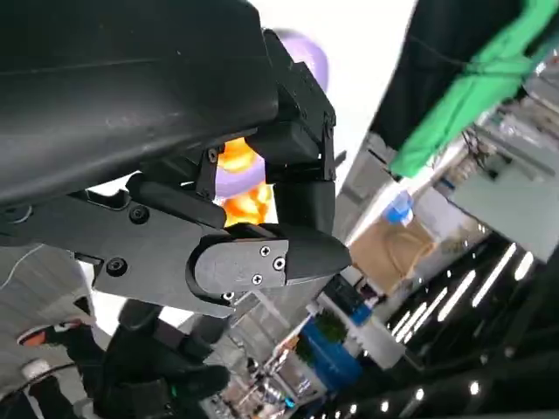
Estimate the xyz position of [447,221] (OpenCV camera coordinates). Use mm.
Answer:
(2698, 173, 5660)

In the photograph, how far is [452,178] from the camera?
18.673ft

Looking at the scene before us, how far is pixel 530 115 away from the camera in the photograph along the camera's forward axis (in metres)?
4.82

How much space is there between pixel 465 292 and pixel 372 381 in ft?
6.02

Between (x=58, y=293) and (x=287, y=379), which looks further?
(x=287, y=379)

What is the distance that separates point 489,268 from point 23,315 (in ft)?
16.72

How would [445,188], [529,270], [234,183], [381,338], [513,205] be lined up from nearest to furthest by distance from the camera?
[234,183], [513,205], [529,270], [381,338], [445,188]

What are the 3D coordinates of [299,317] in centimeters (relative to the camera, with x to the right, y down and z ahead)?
(19.6, 140.1, 451.0)

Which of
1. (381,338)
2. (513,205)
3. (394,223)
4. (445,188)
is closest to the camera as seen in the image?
(513,205)

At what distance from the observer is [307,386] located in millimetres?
5085

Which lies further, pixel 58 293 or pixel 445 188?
pixel 445 188

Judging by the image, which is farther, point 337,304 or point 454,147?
point 337,304

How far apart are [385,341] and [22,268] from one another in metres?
4.95

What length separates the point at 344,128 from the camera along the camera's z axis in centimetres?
61.6

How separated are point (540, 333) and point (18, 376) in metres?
3.95

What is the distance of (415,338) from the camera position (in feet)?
16.33

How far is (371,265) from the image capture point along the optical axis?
1.33 metres

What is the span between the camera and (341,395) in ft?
16.39

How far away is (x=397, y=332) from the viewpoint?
16.887 feet

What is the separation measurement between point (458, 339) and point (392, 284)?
358.4 centimetres

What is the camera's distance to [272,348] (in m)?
4.06

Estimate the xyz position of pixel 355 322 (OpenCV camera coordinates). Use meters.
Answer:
(1.106, 1.754, 5.370)

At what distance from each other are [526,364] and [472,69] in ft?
10.25
